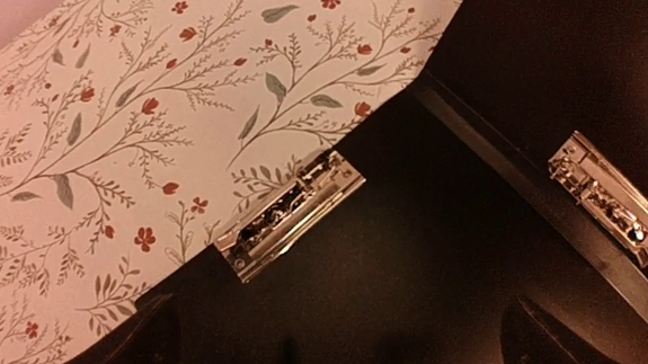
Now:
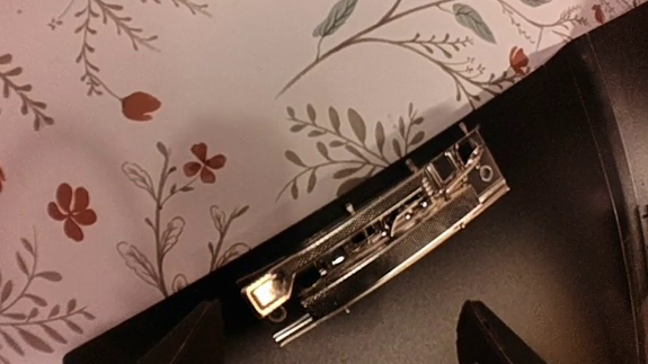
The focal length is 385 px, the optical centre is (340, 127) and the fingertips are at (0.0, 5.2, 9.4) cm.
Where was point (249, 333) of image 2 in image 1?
[225, 276]
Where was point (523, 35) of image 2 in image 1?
[364, 94]
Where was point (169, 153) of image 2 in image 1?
[184, 204]
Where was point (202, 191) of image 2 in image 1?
[199, 217]
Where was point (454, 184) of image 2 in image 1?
[324, 182]
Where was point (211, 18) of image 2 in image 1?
[194, 145]
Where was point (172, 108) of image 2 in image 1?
[183, 185]
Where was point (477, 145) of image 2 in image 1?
[337, 160]
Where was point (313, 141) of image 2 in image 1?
[245, 184]
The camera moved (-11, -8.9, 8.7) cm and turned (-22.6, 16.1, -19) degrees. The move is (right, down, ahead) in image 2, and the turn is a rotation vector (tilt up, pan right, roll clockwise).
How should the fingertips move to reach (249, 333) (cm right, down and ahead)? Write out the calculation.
In image 1: (225, 276)
Lens distortion: noticeable, but triangulation still works here
Without the rotation = (225, 276) rotated by (22.6, -16.1, 19) degrees = (81, 61)
Shift in y = 61 - 333 = -272 px
Pixels from centre = 61 - 127 = -66 px
Depth = (focal length × move down - pixels from centre × move ahead) / shift = (385 × (-8.9) - (-66) × 8.7) / (-272) = (-3426.5 - (-574.2)) / (-272) = -2852.3 / (-272) = 10.5 cm
Right of the camera ≈ -2.8 cm
Down from the camera ≈ 6.3 cm
Offset = (right, down, depth) - fingertips = (-2.8, 6.3, 10.5) - (0.0, 5.2, 9.4) = (-2.8, 1.1, 1.1) cm
Between the fingers? maybe
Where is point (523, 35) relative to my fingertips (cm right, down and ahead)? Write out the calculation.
In image 1: (364, 94)
Lens distortion: too large to triangulate
Depth by eye ≈ 15.1 cm
Right of the camera ≈ 8.0 cm
Down from the camera ≈ -4.0 cm
Offset = (right, down, depth) - fingertips = (8.0, -4.0, 15.1) - (0.0, 5.2, 9.4) = (8.0, -9.2, 5.7) cm
Between the fingers? no
